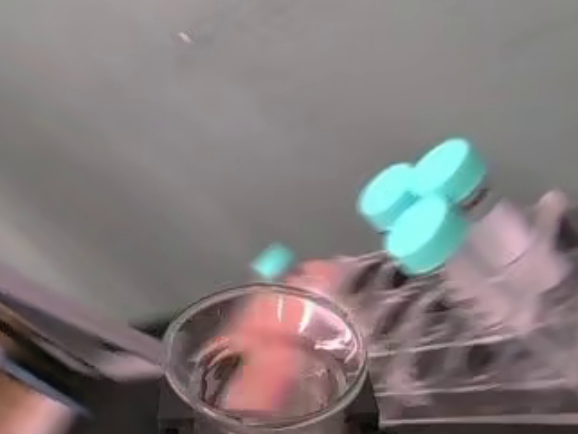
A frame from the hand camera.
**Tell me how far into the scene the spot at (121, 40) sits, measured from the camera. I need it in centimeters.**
92 cm.

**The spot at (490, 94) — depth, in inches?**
30 in.

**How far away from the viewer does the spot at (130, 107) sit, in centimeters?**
104 cm.

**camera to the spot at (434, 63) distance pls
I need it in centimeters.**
76 cm.

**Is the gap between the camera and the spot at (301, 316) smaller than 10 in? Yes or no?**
Yes.

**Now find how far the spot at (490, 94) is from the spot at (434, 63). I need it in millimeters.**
66 mm.

